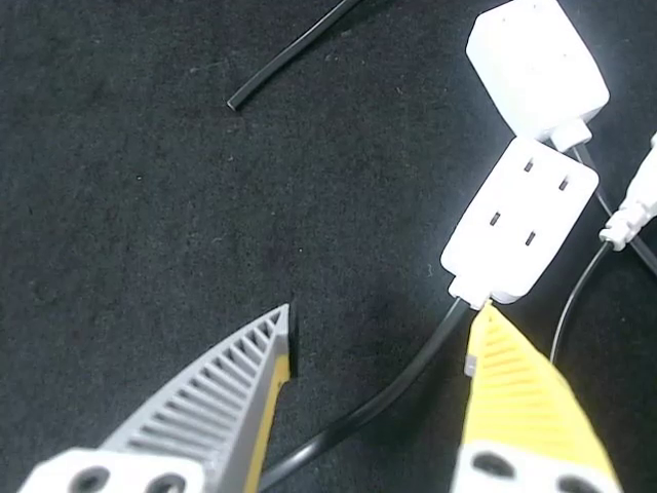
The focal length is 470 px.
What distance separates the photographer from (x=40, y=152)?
0.202 m

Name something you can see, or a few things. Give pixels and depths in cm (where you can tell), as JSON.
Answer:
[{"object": "white plastic outlet block", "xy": [518, 221], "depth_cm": 14.9}, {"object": "black cord", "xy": [390, 395]}]

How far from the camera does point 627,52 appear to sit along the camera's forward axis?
0.600ft

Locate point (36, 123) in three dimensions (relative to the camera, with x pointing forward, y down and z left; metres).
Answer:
(0.207, -0.052, 0.124)

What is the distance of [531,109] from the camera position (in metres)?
0.164

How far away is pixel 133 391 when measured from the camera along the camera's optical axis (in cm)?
16.8

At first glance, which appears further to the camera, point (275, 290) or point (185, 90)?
point (185, 90)

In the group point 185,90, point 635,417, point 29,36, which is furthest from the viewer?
point 29,36

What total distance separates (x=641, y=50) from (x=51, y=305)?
0.821 ft

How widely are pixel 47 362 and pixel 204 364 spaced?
0.110 meters

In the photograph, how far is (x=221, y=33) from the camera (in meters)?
0.209

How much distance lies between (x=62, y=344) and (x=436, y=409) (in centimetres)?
13.8

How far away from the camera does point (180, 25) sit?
8.41 inches

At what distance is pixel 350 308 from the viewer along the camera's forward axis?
0.547ft

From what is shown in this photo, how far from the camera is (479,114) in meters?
0.182

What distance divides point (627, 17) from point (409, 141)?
103 millimetres

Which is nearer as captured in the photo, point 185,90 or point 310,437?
point 310,437

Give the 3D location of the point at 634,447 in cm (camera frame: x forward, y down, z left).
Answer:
(14.4, 6.4, -9.8)
